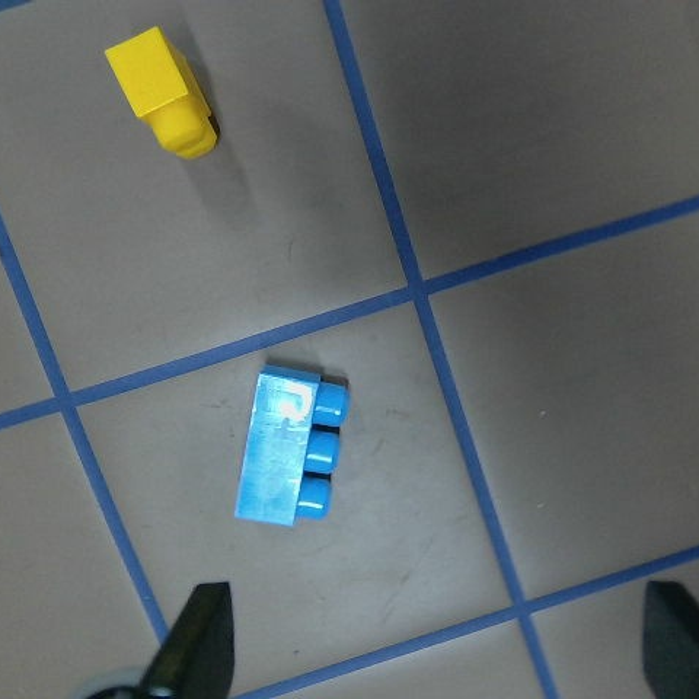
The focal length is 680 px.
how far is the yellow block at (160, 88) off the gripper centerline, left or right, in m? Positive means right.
-0.134
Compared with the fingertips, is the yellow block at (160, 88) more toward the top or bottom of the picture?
top
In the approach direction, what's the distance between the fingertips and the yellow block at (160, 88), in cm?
21.3
